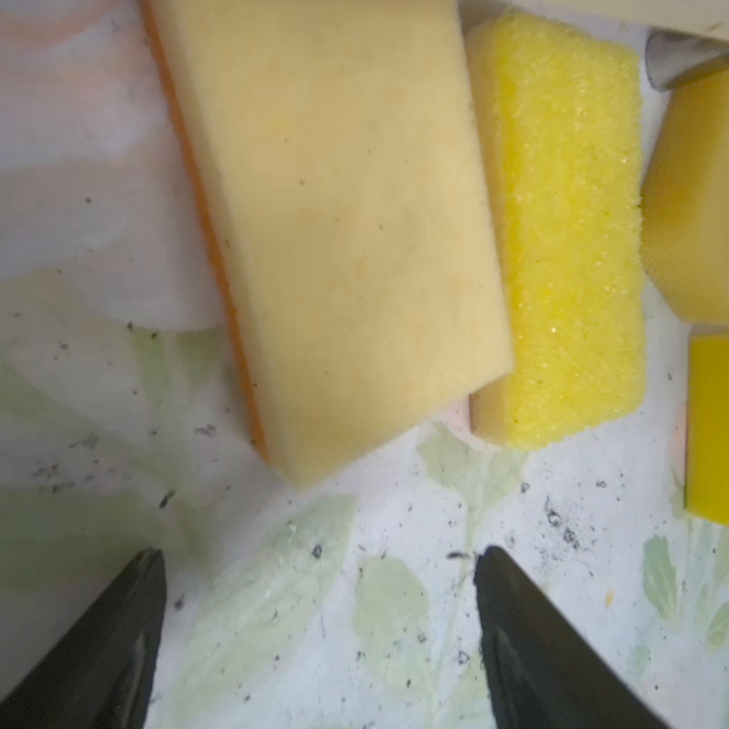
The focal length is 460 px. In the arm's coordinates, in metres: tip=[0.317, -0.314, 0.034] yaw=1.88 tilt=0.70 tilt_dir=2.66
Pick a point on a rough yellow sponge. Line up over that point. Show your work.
Rough yellow sponge: at (554, 84)
Going straight down, the gripper lands at: (274, 539)
Gap right in the picture ≈ 0.077 m
Gap up in the picture ≈ 0.114 m
Picture right, in the arm's axes = (cos(yaw), sin(yaw)) = (cos(1.88), sin(1.88)) = (-0.304, 0.953)
Picture up, in the arm's axes = (-sin(yaw), cos(yaw)) = (-0.953, -0.304)
Move = gap right · picture right + gap up · picture up = 0.077 · (-0.304, 0.953) + 0.114 · (-0.953, -0.304) = (-0.132, 0.039) m
New position = tip + move = (0.317, -0.314) + (-0.132, 0.039) = (0.185, -0.275) m
Length of the move = √((-0.132)² + 0.039²) = 0.138 m
Lined up before the move (within 0.02 m)? 0.138 ≥ 0.02, so no
